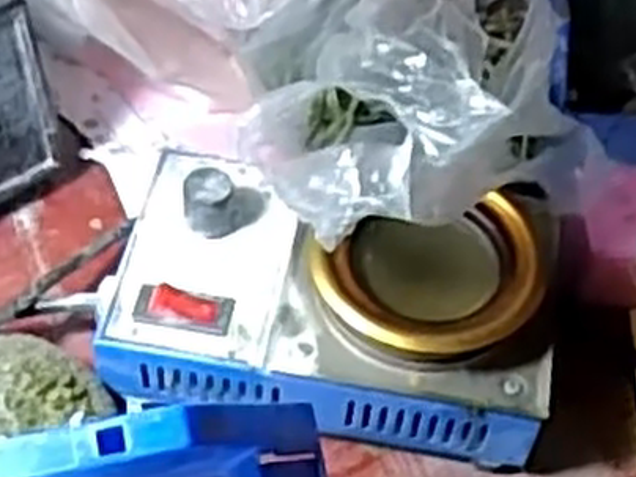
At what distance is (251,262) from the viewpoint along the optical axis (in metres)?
0.404

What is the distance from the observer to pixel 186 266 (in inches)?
15.72

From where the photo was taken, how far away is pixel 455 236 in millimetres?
395

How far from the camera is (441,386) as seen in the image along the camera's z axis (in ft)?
1.217

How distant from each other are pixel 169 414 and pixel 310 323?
114mm

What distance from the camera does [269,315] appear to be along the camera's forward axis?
388 millimetres

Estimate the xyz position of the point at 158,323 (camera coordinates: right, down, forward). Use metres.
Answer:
(-0.053, 0.029, 0.383)

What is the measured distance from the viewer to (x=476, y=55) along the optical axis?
0.330 m

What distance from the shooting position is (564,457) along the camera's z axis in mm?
409

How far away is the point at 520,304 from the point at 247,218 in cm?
10.5

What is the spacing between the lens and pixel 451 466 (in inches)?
15.79

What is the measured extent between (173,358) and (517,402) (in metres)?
0.114

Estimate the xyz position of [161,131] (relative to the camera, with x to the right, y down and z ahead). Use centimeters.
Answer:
(-6.6, -4.5, 49.5)

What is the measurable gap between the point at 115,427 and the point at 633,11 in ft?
0.955

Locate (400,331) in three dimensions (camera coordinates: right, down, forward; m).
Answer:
(0.027, 0.030, 0.368)

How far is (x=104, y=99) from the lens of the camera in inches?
19.93

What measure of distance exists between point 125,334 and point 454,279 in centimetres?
11.2
